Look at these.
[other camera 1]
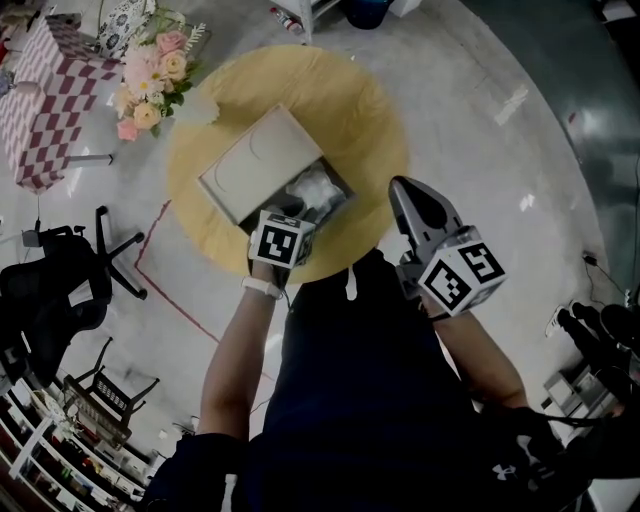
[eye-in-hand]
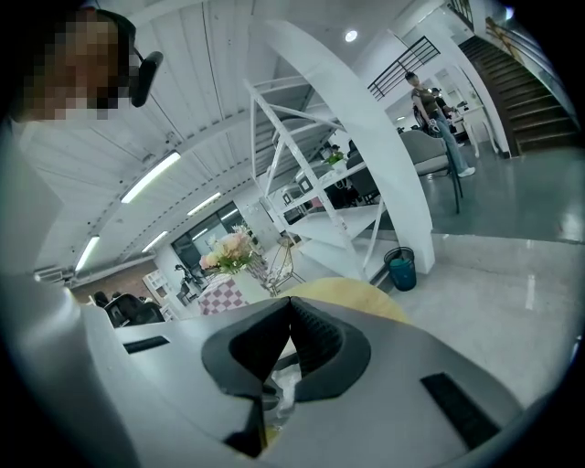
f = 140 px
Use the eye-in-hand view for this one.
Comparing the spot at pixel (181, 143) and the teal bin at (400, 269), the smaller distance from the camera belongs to the teal bin at (400, 269).
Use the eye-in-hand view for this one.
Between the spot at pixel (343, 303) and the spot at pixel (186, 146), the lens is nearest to the spot at pixel (343, 303).
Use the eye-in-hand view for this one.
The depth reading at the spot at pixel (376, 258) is 4 ft.
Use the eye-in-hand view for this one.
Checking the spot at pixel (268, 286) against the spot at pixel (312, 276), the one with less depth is the spot at pixel (268, 286).
